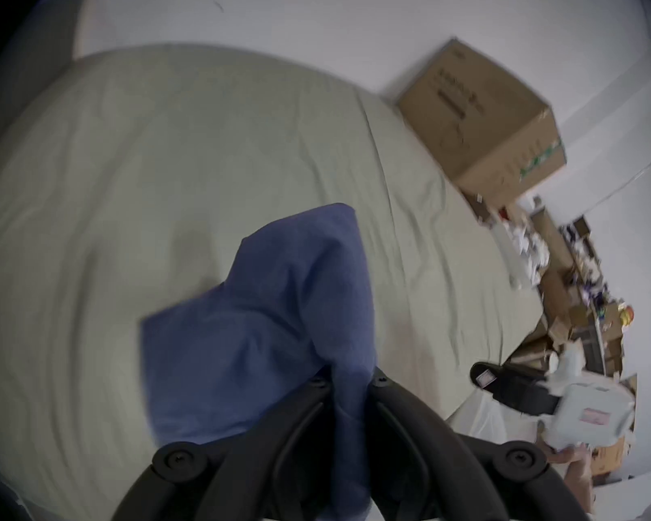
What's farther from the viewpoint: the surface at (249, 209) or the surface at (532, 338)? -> surface at (532, 338)
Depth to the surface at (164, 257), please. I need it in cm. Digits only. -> 21.4
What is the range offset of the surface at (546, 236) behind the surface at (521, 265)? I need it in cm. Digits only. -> 48.4
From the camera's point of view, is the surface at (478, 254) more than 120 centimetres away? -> No
